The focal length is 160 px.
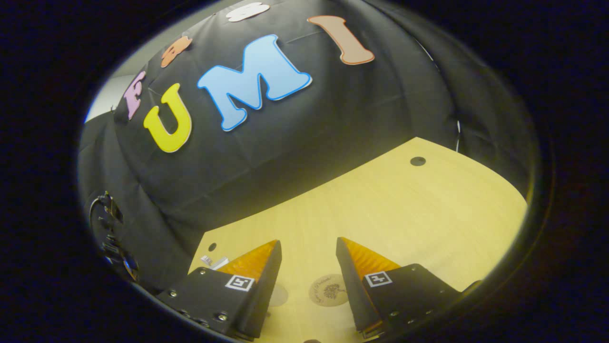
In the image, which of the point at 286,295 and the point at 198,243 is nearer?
the point at 286,295

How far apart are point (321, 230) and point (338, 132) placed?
32.0 centimetres

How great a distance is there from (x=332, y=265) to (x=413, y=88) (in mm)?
644

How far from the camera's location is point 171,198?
0.618 m

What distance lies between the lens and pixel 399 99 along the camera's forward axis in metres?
0.364

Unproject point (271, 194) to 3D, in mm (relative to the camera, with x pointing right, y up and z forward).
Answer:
(-104, -34, 570)

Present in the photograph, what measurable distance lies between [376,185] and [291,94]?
1.216ft

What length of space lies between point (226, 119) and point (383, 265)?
534 mm

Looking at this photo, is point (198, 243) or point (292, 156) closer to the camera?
point (292, 156)

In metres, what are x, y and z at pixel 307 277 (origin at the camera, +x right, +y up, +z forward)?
(0.014, -0.200, 0.254)

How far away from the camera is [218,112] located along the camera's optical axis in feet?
1.309

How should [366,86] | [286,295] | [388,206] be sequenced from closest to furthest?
[286,295] < [388,206] < [366,86]

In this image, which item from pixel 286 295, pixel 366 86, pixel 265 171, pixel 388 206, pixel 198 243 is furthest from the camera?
pixel 198 243

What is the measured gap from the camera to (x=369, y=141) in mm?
460

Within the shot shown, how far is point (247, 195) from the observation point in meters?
0.577

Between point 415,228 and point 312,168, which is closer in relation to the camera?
point 415,228

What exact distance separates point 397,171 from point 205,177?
0.677 metres

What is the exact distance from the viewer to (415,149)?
0.425 meters

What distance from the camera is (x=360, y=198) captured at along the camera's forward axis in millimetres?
388

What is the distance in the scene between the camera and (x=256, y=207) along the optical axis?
0.612 m

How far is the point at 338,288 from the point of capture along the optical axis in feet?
0.676

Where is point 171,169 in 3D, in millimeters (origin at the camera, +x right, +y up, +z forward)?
(-573, 86, 519)

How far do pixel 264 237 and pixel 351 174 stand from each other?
0.360 meters
